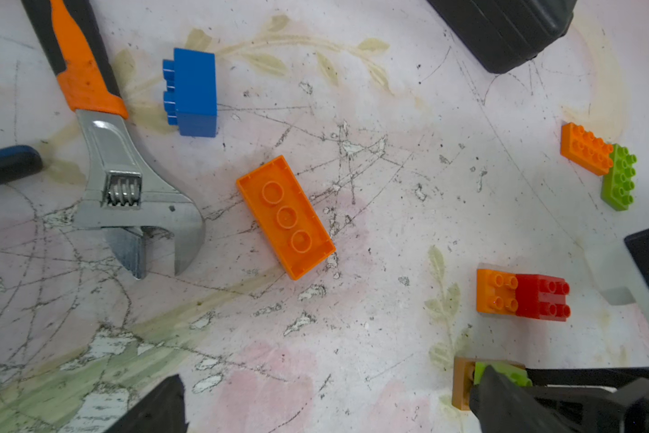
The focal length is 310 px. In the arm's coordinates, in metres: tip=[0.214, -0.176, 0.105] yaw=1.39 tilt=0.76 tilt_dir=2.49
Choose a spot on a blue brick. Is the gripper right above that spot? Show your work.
Blue brick: at (191, 91)
Spot straight below the gripper: (270, 341)
Error right in the picture: about -0.051 m
Error up in the picture: about 0.119 m
Picture right, in the arm's axes = (cos(yaw), sin(yaw)) = (cos(1.39), sin(1.39)) = (0.180, 0.984)
Picture up, in the arm's axes = (-sin(yaw), cos(yaw)) = (-0.984, 0.180)
Move = error right * picture right + error up * picture up = -0.051 * (0.180, 0.984) + 0.119 * (-0.984, 0.180) = (-0.126, -0.029) m
New position = tip + move = (0.214, -0.176) + (-0.126, -0.029) = (0.088, -0.205) m
Distance to move = sqrt((-0.126)^2 + (-0.029)^2) = 0.129 m
Lined up (within 0.02 m)? 0.129 >= 0.02, so no
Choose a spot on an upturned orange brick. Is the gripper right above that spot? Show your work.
Upturned orange brick: at (285, 216)
Spot straight below the gripper: (270, 341)
Error right in the picture: about 0.003 m
Error up in the picture: about 0.068 m
Picture right, in the arm's axes = (cos(yaw), sin(yaw)) = (cos(1.39), sin(1.39)) = (0.180, 0.984)
Picture up, in the arm's axes = (-sin(yaw), cos(yaw)) = (-0.984, 0.180)
Move = error right * picture right + error up * picture up = 0.003 * (0.180, 0.984) + 0.068 * (-0.984, 0.180) = (-0.066, 0.015) m
New position = tip + move = (0.214, -0.176) + (-0.066, 0.015) = (0.148, -0.161) m
Distance to move = sqrt((-0.066)^2 + 0.015^2) = 0.068 m
Lined up (within 0.02 m)? 0.068 >= 0.02, so no
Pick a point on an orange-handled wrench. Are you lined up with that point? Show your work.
Orange-handled wrench: at (130, 190)
Spot straight below the gripper: (270, 341)
Error right in the picture: about -0.077 m
Error up in the picture: about 0.074 m
Picture right, in the arm's axes = (cos(yaw), sin(yaw)) = (cos(1.39), sin(1.39)) = (0.180, 0.984)
Picture up, in the arm's axes = (-sin(yaw), cos(yaw)) = (-0.984, 0.180)
Move = error right * picture right + error up * picture up = -0.077 * (0.180, 0.984) + 0.074 * (-0.984, 0.180) = (-0.087, -0.062) m
New position = tip + move = (0.214, -0.176) + (-0.087, -0.062) = (0.127, -0.238) m
Distance to move = sqrt((-0.087)^2 + (-0.062)^2) = 0.107 m
Lined up (within 0.02 m)? 0.107 >= 0.02, so no
